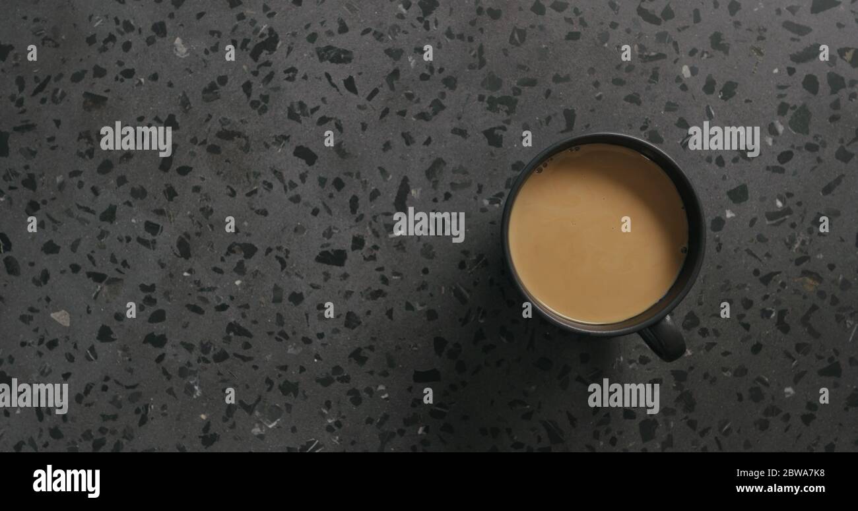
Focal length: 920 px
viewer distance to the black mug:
0.41 m
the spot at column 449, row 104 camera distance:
0.45 m
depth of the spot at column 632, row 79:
0.45 m
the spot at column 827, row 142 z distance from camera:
0.45 m
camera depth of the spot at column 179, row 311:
0.45 m
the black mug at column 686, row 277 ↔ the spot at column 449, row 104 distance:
0.14 m
